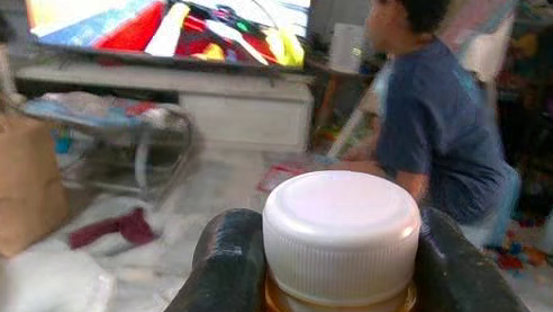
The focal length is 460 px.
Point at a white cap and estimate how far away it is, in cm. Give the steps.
Location: (340, 235)
Edge pixels: (263, 239), (417, 239)
Apparent size = 417 − 263 = 154 px
True size ≈ 2.6 cm
Distance = focal length × true size / apparent size = 460 × 2.6 / 154 = 7.8 cm
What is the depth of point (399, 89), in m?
1.074
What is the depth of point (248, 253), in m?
0.075
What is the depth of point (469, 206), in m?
1.155
